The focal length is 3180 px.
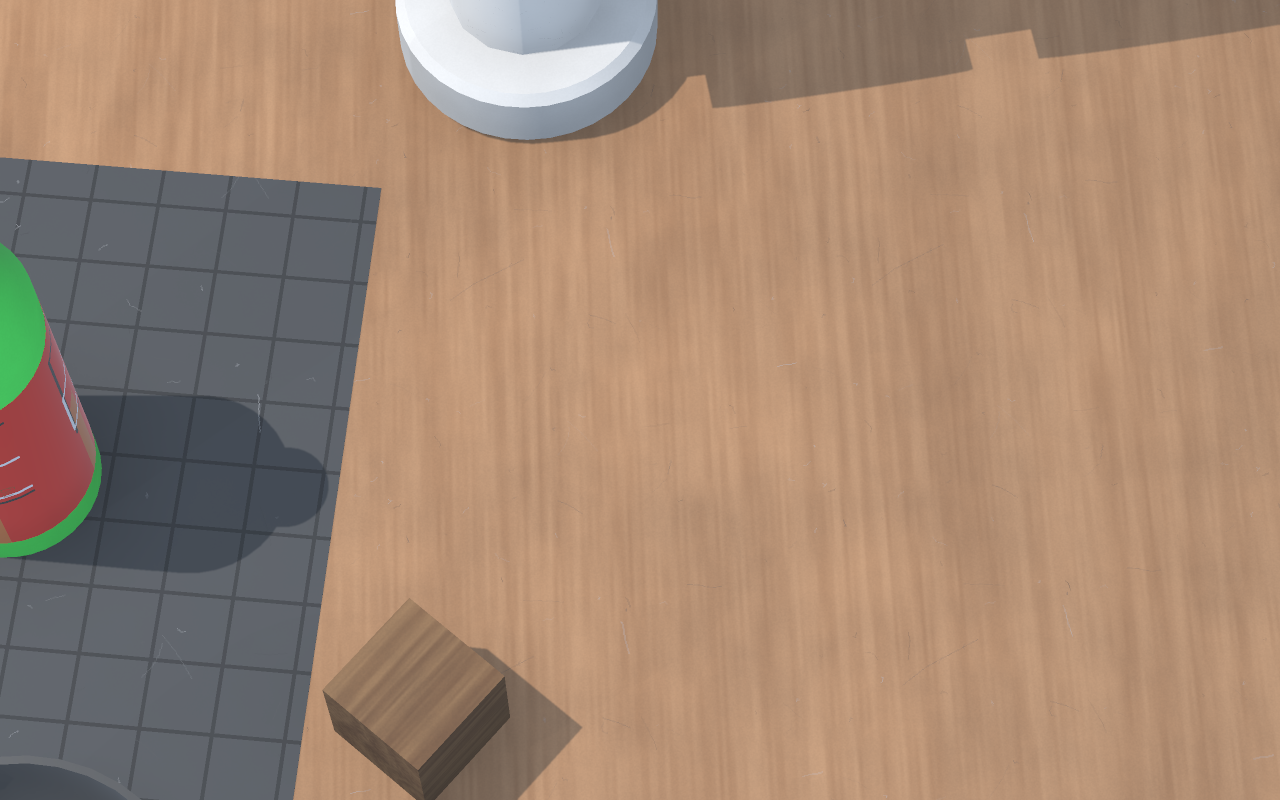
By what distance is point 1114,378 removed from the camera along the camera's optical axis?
50.30 inches

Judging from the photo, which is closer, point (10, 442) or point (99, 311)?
point (10, 442)

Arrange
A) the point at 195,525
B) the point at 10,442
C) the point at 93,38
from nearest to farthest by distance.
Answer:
the point at 10,442 < the point at 195,525 < the point at 93,38

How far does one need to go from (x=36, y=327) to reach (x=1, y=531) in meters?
0.123

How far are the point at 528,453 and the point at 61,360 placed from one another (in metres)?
0.193

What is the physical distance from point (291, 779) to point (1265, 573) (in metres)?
0.386

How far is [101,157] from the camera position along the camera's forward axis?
4.338ft

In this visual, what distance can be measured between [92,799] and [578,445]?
0.240 m

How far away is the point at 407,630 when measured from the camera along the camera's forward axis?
1184mm

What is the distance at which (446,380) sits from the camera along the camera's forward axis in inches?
50.36

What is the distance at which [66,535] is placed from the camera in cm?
125.1

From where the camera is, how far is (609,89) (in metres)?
1.307

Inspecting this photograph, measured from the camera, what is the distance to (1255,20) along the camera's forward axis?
4.416 ft

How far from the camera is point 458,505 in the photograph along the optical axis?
4.123 feet

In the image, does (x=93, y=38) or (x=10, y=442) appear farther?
(x=93, y=38)

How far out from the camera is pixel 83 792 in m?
1.166

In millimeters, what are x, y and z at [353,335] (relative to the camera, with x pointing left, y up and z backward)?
(116, 26, -1287)

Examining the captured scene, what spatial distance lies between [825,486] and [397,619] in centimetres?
18.6

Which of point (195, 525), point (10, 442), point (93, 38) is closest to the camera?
point (10, 442)

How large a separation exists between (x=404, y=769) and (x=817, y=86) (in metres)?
0.350

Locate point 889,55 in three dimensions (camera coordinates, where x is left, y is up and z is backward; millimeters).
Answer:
(-105, 145, -1340)

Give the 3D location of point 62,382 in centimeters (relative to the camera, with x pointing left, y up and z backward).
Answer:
(21.4, 0.7, -118.0)
